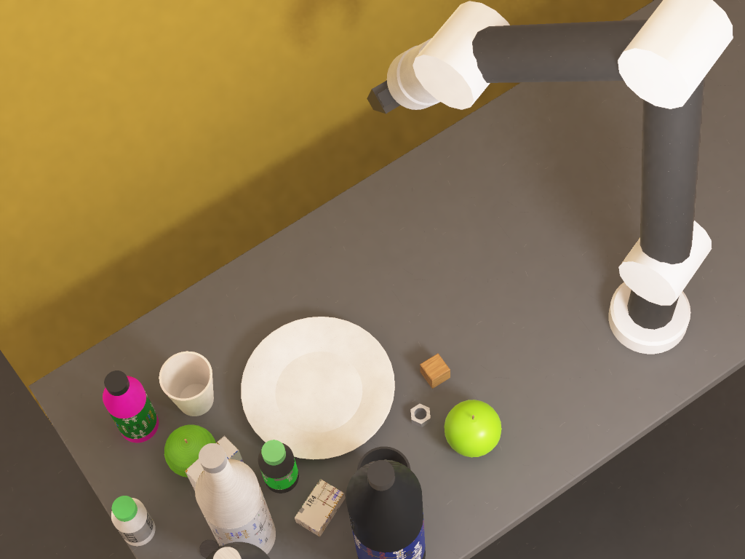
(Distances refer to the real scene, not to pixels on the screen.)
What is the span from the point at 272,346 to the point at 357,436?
0.180 metres

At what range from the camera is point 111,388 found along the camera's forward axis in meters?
1.772

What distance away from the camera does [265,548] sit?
1795 millimetres

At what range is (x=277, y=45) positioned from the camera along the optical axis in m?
1.962

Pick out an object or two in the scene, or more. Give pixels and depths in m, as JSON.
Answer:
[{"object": "cube", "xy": [435, 370], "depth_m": 1.890}, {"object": "coin", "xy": [207, 547], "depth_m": 1.821}]

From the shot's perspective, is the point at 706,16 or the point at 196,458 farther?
the point at 196,458

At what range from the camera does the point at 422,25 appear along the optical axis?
7.044 ft

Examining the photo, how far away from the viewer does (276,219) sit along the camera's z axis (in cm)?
233.3

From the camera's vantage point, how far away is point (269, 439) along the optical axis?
73.48 inches

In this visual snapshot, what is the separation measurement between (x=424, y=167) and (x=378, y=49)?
8.01 inches

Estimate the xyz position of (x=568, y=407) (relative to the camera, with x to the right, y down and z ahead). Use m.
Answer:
(0.266, 0.173, 1.888)

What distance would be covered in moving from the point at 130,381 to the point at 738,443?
130.3cm

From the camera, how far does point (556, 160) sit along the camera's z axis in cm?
206.8

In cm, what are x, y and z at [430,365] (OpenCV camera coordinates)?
(7.9, 11.7, 189.4)

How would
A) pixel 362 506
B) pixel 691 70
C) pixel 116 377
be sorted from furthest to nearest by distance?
pixel 116 377
pixel 362 506
pixel 691 70

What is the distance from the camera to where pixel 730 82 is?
2116 mm

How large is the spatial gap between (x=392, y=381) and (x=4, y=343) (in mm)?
632

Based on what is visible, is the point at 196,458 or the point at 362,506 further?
the point at 196,458
